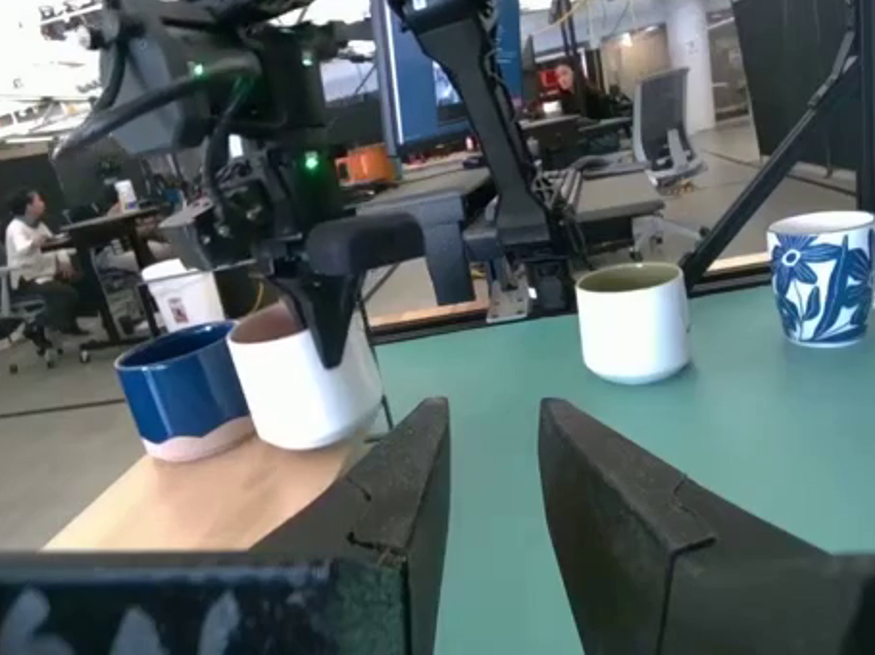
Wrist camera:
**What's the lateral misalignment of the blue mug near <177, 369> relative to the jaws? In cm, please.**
Left by 21.3 cm

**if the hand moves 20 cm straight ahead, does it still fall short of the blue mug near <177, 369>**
Yes

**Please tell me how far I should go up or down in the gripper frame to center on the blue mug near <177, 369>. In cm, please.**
Down by 14.8 cm

